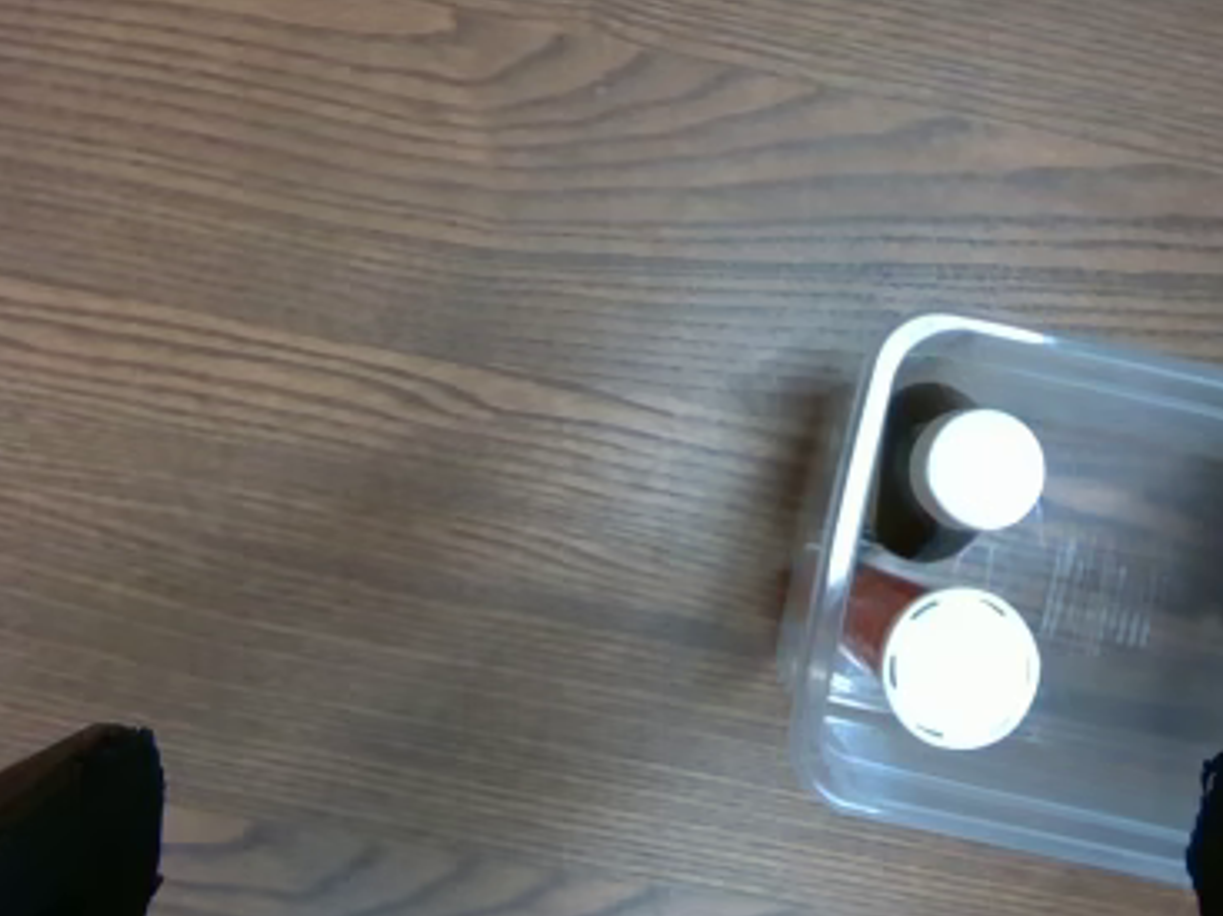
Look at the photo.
Input: Give your best guess for how wide the white cap at 961,651 is. I need it in mm. No need to be exact.
Output: ~34 mm
